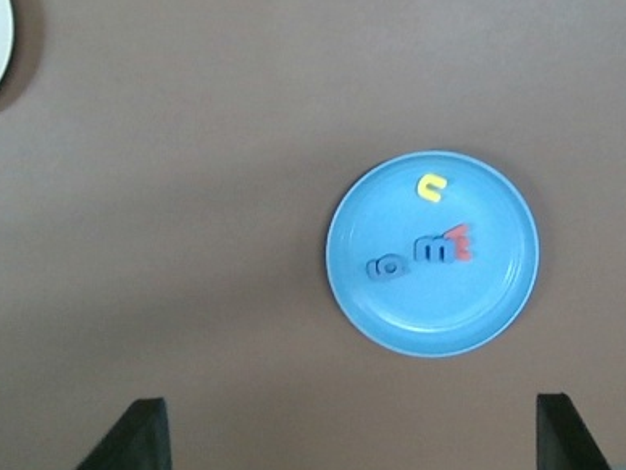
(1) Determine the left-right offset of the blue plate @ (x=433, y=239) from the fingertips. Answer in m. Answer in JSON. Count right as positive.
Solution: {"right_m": 0.051}
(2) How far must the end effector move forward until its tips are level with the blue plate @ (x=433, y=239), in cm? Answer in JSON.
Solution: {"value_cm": 43.3}
